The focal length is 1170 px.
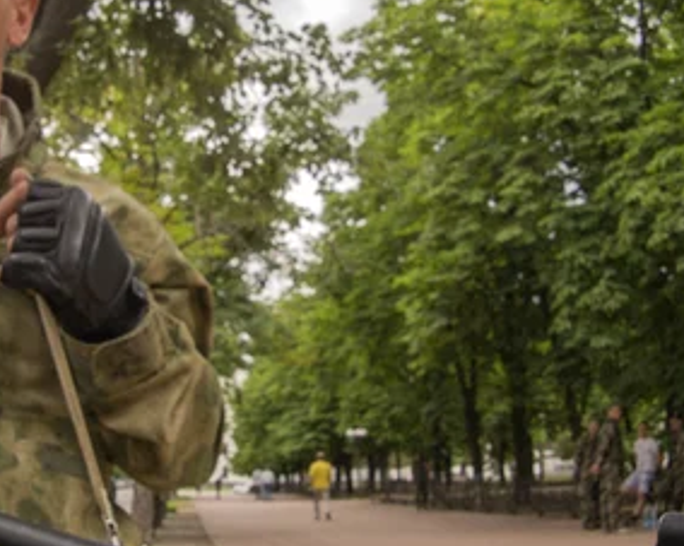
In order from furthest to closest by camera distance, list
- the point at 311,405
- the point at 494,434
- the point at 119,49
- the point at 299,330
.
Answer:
the point at 311,405, the point at 494,434, the point at 299,330, the point at 119,49

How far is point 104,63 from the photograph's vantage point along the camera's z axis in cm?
1278

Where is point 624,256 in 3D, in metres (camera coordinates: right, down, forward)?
(4.39, -0.26, 18.63)

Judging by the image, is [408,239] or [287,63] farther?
[408,239]

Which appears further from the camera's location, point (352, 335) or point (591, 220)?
point (352, 335)

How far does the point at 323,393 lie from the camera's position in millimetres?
37503

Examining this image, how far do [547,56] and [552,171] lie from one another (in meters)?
1.99

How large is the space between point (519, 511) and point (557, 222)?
37.2 feet

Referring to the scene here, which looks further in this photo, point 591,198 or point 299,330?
point 299,330

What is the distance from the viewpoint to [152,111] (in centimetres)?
1603

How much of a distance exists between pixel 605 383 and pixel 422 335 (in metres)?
3.61

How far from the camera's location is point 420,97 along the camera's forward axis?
23565 mm

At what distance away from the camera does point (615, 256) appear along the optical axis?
18.7 m

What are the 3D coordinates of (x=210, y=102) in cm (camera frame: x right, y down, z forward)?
(-147, -191, 1292)

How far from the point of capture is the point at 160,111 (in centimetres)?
1526

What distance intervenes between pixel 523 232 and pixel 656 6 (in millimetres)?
4443

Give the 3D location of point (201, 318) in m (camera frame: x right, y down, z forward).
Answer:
(-0.26, 0.08, 2.11)

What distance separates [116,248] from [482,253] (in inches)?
789

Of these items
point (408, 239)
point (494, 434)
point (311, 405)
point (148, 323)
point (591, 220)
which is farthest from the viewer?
point (311, 405)

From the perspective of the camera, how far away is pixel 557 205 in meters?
20.1

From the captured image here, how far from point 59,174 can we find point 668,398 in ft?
62.5

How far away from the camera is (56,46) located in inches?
389

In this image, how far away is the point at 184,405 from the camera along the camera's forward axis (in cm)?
188
